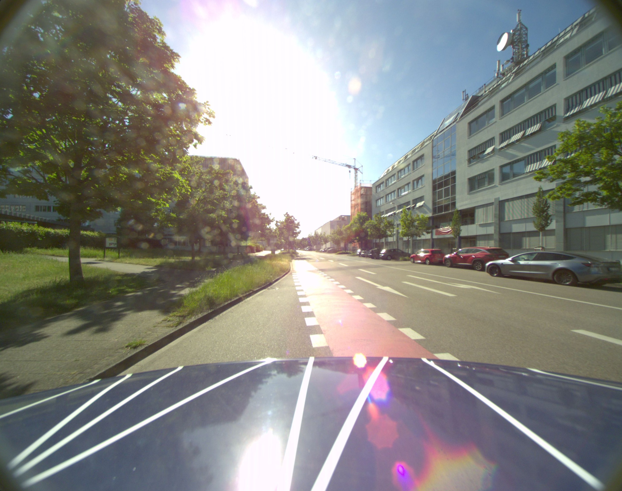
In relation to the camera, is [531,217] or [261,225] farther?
[261,225]

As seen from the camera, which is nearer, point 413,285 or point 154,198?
point 154,198

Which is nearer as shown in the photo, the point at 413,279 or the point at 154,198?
the point at 154,198

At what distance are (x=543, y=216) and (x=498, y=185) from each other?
882 centimetres

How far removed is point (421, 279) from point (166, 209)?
471 inches

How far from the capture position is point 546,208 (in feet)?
53.6

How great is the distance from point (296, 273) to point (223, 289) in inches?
303

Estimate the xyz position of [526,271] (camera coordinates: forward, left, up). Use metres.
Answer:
(10.35, -10.17, -1.14)

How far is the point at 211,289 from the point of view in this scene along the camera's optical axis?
632 centimetres

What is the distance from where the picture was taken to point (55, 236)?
67.3ft

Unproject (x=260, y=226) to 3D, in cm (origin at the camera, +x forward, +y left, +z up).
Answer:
(3074, 723, 307)

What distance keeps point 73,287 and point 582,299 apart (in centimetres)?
1598

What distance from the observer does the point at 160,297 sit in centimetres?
674

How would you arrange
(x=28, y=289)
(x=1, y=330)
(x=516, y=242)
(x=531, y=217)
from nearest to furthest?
(x=1, y=330), (x=28, y=289), (x=531, y=217), (x=516, y=242)

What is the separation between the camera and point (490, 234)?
24910mm

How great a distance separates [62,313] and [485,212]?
3317cm

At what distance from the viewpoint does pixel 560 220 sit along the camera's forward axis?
18228mm

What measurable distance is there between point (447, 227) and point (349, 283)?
2808cm

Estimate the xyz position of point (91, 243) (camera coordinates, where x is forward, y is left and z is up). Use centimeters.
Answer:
(2427, 2454, 47)

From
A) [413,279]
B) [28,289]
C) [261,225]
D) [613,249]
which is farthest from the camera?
[261,225]

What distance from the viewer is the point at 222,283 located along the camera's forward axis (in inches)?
303

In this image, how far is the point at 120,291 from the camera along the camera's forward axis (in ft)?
23.6

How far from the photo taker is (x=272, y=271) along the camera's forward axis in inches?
487
